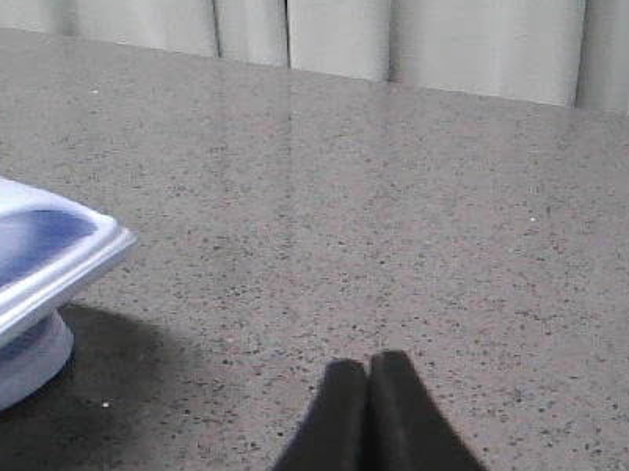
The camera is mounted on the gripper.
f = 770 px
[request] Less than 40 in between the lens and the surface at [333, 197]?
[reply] yes
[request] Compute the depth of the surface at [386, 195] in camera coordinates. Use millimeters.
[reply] 511 mm
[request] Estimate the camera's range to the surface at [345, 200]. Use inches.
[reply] 19.9 in
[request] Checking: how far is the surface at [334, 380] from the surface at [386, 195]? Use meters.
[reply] 0.411 m
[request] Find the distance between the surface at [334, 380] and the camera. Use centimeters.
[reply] 10.5 cm
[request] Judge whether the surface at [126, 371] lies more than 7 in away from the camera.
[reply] yes
